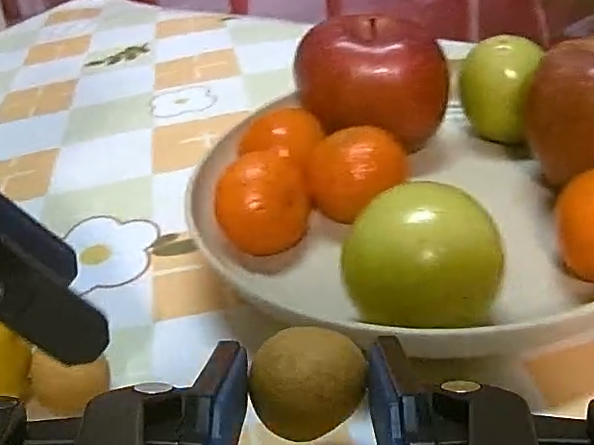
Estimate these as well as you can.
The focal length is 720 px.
**Question:** To widen the gap between the green apple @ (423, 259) and the brown kiwi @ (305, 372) by nudging only the brown kiwi, which side of the brown kiwi do you touch, left or right, in the camera's view?
**Answer:** right

**Question:** If a card slides sideways across the lens and the green apple is still visible after the brown kiwi is hidden, which side did the card come from, right or left?
**Answer:** left

**Question:** If the items were numbered upward starting from the bottom of the picture, which of the green apple or the brown kiwi gets the smaller number?
**Answer:** the brown kiwi

**Question:** Rotate the picture 90 degrees clockwise: which edge, bottom or top, is the beige plate @ (530, 324) now closer to?
**Answer:** bottom

